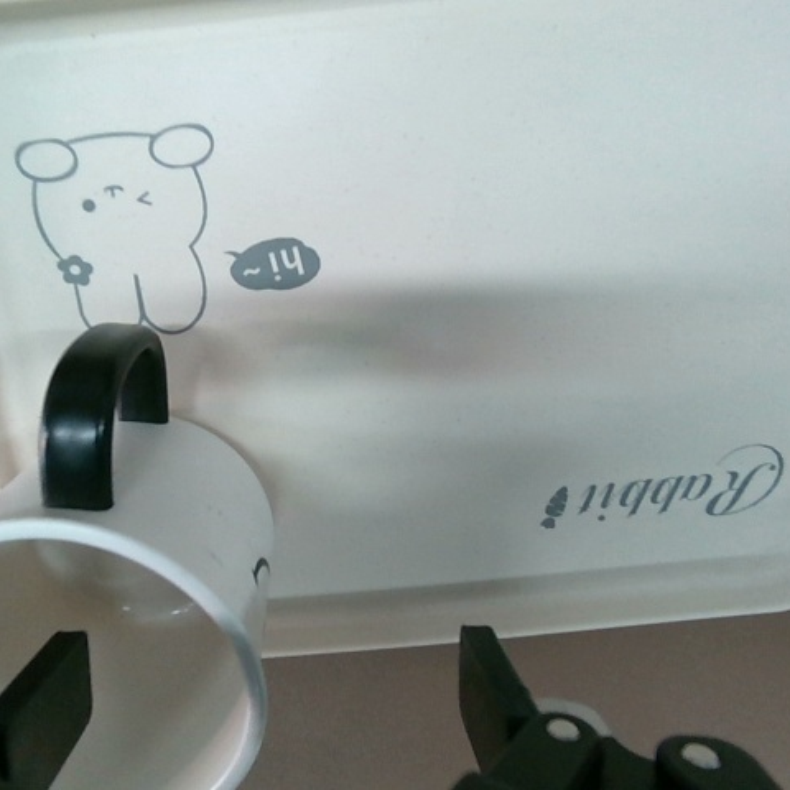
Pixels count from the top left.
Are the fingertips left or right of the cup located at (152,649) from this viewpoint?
Right
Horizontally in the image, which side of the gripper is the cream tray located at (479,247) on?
Right
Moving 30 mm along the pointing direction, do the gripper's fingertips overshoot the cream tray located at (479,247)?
No
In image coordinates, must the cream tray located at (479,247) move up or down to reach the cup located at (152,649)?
Down
